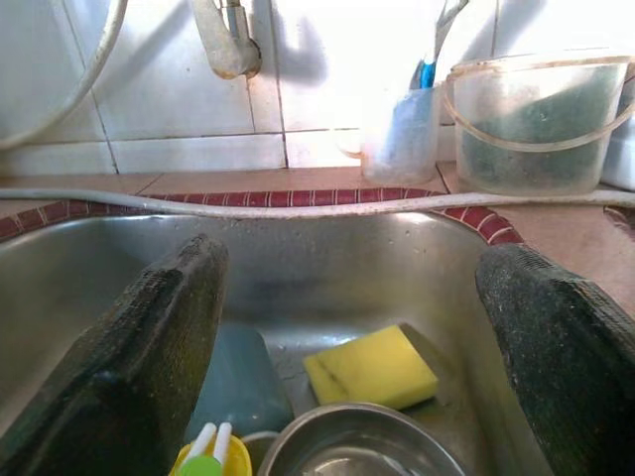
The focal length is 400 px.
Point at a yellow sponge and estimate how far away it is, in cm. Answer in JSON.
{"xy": [371, 367], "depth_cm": 33.4}
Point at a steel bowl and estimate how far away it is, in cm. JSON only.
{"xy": [362, 440], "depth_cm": 27.2}
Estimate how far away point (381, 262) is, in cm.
34.0
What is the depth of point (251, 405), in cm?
26.4
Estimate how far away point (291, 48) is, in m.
0.359
